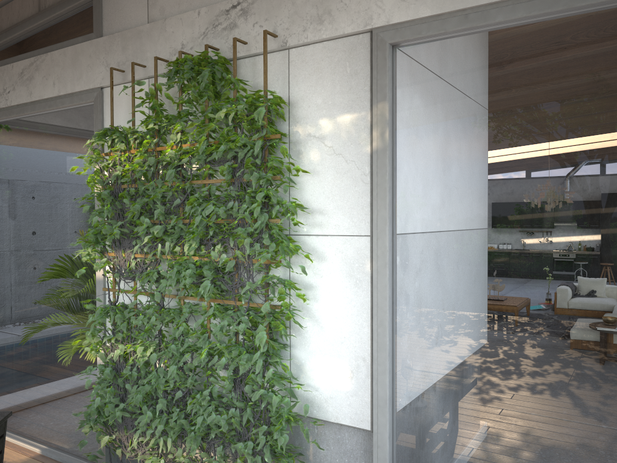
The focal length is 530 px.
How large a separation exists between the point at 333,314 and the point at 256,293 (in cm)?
40

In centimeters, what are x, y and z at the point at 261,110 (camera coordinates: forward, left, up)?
(259, 23, 59)

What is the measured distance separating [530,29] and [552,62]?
0.17m

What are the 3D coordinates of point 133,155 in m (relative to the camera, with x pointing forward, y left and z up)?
(3.23, 1.06, 0.46)

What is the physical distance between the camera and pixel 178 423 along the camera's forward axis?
118 inches

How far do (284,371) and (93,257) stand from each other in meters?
1.48

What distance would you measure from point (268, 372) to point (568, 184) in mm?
1609

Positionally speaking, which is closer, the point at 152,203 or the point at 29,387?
the point at 152,203

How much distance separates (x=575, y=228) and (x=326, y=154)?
1.18 metres

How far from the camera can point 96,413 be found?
10.9 feet

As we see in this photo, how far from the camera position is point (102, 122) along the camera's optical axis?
11.8 feet

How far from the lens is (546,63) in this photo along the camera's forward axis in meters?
2.14

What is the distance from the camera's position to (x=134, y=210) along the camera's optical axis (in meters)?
3.01

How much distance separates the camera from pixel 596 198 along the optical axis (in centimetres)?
206

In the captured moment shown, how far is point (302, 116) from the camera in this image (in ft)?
9.00

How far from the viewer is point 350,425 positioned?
263 cm

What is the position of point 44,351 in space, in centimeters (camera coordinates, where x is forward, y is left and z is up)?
(405, 200, -91)

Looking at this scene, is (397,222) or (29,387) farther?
(29,387)

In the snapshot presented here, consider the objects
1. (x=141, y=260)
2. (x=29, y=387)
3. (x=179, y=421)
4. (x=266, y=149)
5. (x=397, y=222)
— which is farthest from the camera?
(x=29, y=387)

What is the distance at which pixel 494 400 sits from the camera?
7.48 feet

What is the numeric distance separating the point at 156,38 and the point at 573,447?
3.06 meters

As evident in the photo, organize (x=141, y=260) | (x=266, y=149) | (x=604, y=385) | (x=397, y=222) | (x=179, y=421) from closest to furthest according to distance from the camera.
(x=604, y=385)
(x=397, y=222)
(x=266, y=149)
(x=179, y=421)
(x=141, y=260)

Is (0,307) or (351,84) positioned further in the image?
(0,307)
